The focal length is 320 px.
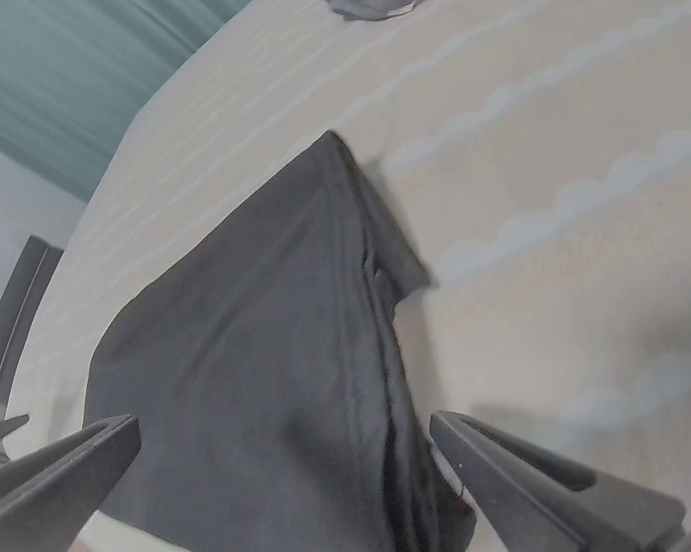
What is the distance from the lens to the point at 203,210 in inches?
11.52

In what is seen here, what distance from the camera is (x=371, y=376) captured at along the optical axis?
0.12m

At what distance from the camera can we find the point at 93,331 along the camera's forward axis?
0.34 meters

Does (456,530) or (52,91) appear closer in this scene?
(456,530)

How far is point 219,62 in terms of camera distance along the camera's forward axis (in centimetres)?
59.8

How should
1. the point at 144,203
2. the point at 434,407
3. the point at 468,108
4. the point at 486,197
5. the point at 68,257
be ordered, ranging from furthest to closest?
the point at 68,257 → the point at 144,203 → the point at 468,108 → the point at 486,197 → the point at 434,407

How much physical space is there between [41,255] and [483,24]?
2.63m

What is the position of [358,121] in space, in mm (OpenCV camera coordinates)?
(13, -110, 218)

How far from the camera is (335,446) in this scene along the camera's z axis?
111 millimetres

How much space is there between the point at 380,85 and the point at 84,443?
0.27 meters

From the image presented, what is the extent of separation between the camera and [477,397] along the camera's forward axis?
114mm

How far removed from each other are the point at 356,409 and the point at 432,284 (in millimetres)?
62

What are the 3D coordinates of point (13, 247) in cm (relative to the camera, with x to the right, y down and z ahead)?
(-238.1, -18.6, 154.1)

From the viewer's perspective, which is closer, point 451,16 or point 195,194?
point 451,16

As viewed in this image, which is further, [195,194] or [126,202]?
[126,202]

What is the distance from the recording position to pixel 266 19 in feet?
1.81

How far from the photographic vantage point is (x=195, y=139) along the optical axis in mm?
415

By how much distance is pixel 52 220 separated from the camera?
5.595ft

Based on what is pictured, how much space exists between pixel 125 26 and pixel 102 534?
1.88 m

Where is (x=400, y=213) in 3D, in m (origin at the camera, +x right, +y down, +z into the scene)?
(0.029, -0.032, 0.167)

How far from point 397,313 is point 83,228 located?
0.97m

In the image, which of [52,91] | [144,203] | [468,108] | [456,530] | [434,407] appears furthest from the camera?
[52,91]

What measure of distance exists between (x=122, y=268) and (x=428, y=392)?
0.42 metres
